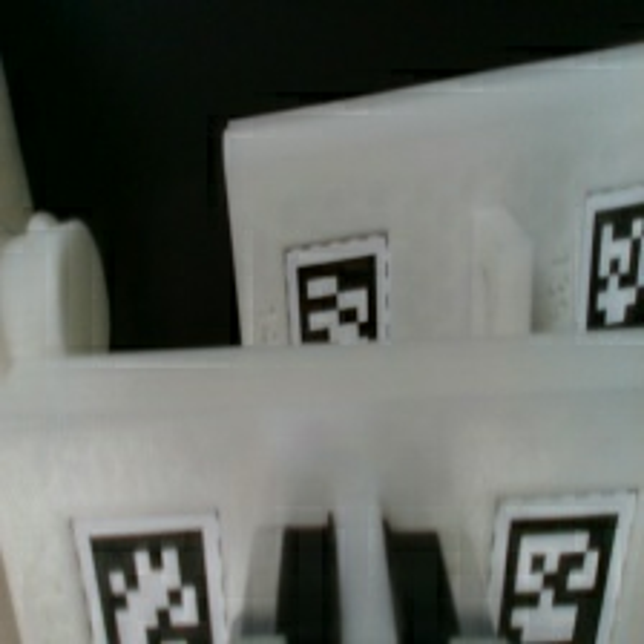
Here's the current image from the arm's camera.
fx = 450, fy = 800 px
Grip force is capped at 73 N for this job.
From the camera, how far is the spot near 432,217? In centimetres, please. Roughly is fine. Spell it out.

Eleven centimetres.

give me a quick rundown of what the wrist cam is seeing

Two large white parts with black-and-white square markers on them, one in front of the other. A rounded white piece sits at the left, the background is nearly black, and two dark gripper fingers reach in from the bottom.

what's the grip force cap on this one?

The grip force is capped at 73 N.

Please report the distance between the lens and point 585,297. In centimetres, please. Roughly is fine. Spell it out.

Twelve centimetres.

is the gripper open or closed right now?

It looks partly open, with a gap between the two dark fingertips.

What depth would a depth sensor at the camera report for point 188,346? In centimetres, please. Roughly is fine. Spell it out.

Thirteen centimetres.

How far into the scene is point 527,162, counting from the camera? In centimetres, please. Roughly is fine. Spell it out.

Eleven centimetres.

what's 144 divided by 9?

16

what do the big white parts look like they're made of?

They look like smooth white plastic, though that's judged from appearance only.

